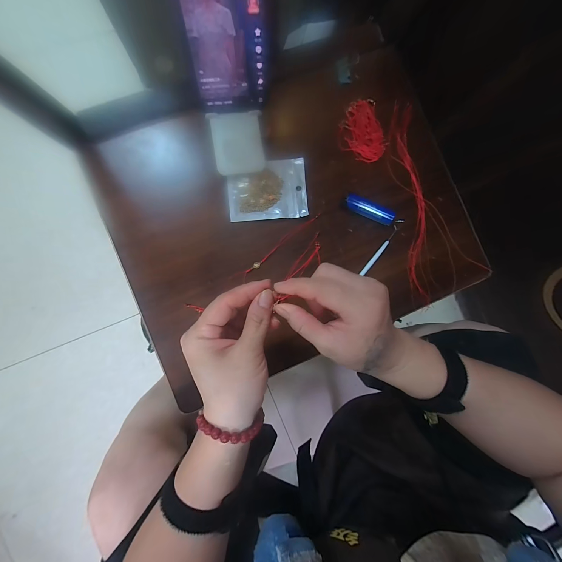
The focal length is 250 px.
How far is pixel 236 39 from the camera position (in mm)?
250

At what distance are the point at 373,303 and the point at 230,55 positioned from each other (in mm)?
285

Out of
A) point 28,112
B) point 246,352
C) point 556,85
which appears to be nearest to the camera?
point 246,352

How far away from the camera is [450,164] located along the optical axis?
0.698 meters

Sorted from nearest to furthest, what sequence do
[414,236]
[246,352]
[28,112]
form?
[246,352] → [28,112] → [414,236]

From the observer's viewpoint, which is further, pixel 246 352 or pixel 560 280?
pixel 560 280

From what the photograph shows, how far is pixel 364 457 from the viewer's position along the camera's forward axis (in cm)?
37.6

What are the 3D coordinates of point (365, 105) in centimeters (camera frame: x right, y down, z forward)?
(12.2, -25.4, 36.6)

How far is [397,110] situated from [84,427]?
3.401ft

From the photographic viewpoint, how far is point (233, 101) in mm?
290

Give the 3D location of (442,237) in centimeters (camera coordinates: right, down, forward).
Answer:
(23.6, -6.3, 37.0)

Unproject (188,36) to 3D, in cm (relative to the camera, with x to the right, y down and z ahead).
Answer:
(-8.9, -23.5, 24.3)

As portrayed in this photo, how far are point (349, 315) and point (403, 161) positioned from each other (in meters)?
0.290

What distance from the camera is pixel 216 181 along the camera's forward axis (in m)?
0.361

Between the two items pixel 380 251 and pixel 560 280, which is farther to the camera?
pixel 560 280

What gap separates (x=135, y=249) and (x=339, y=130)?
330 mm

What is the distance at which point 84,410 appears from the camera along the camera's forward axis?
0.713 m

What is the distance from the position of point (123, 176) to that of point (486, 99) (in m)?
0.773

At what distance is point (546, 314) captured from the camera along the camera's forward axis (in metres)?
0.522

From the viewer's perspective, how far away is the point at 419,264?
0.366 metres

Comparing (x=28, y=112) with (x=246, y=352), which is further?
(x=28, y=112)

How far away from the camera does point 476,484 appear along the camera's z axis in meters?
0.305

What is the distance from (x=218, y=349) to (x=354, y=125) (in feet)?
1.180
